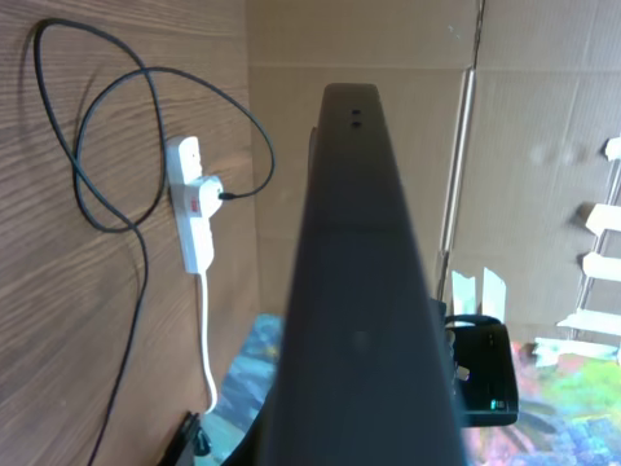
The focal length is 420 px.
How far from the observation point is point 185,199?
0.58 m

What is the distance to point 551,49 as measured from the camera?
74.4 centimetres

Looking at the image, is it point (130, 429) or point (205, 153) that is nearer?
point (130, 429)

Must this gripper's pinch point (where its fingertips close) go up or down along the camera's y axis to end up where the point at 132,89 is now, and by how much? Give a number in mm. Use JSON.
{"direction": "up", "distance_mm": 199}

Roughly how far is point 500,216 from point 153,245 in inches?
27.07

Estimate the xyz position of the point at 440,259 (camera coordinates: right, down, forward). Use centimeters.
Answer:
(29.1, 5.9, 93.8)

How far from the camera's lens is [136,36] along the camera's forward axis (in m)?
0.48

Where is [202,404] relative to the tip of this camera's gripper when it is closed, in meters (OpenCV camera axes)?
(-0.194, 0.274, 0.659)

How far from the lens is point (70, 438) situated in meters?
0.42

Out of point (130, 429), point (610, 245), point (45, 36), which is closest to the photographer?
point (45, 36)

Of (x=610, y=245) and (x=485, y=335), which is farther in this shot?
(x=610, y=245)

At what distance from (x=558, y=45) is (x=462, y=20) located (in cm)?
17.6

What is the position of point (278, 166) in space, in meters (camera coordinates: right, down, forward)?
(-0.070, -0.146, 0.928)

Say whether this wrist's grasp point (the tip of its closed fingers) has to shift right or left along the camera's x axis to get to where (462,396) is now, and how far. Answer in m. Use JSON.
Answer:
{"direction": "right", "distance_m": 0.095}

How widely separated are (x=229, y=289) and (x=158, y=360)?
0.894ft

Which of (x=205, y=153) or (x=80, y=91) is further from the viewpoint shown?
(x=205, y=153)

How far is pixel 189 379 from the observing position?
0.69m

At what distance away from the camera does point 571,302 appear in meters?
0.92

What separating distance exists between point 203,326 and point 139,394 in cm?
19.4

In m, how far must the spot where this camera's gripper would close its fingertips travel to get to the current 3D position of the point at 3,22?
0.38

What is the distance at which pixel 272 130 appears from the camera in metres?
0.90

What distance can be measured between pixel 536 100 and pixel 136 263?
2.447 ft

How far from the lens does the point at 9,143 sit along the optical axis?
331mm

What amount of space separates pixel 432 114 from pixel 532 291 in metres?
0.46

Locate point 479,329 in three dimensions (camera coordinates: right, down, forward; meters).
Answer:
(0.110, 0.063, 0.271)

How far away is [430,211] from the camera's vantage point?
2.956 feet

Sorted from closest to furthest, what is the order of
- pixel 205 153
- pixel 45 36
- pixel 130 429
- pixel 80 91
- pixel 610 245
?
1. pixel 45 36
2. pixel 80 91
3. pixel 130 429
4. pixel 205 153
5. pixel 610 245
